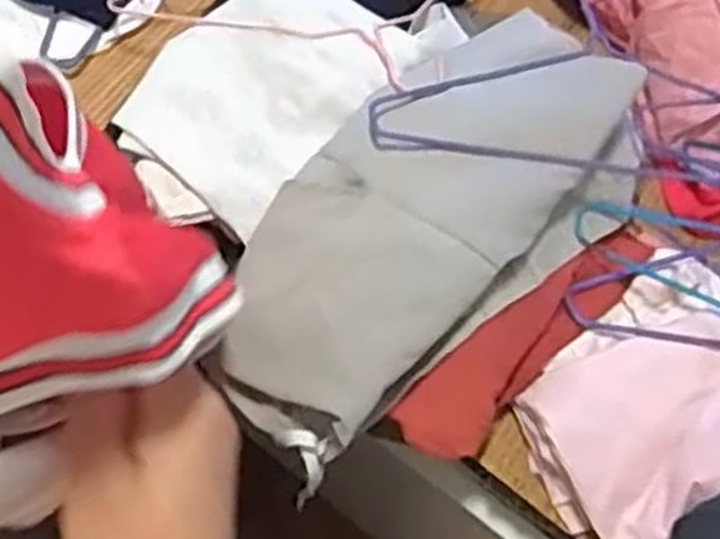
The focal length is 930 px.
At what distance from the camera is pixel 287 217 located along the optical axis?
2.123 ft

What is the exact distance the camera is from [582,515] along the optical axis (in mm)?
707

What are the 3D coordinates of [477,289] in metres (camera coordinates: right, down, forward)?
(0.074, 0.010, 0.636)

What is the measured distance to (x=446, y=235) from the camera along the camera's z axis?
63.5cm

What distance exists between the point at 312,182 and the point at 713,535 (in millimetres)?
332

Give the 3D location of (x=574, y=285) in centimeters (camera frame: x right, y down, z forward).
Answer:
(15.3, 0.8, 72.1)

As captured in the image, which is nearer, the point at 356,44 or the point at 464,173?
the point at 464,173

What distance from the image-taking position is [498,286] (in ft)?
2.21

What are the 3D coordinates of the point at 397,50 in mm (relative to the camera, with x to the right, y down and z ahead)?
(29, -174, 728)

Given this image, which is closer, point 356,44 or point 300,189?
point 300,189

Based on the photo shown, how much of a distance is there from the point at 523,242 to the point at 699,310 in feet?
0.54

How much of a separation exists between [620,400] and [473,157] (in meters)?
0.20

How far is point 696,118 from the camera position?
2.615ft

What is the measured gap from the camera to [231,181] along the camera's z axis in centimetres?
66.4

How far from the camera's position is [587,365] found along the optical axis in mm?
711

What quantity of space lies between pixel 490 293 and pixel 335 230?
0.379 ft

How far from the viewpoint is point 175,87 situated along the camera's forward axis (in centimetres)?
68.1

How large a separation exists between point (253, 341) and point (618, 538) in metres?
0.28

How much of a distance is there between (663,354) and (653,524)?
11.4cm

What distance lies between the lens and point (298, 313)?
2.046 ft
